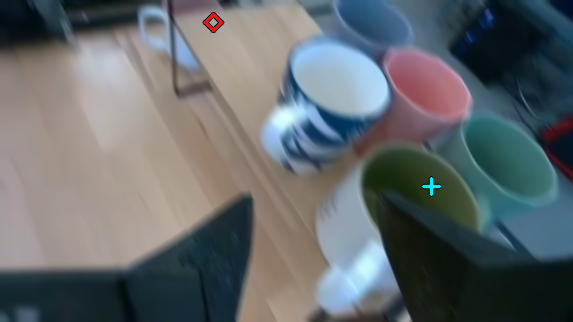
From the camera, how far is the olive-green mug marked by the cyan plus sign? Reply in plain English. Estimated at 23.5 centimetres.
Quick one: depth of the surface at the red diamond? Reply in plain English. Roughly 37.4 centimetres from the viewpoint.
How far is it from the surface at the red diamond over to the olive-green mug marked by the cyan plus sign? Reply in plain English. The distance is about 32.1 centimetres.
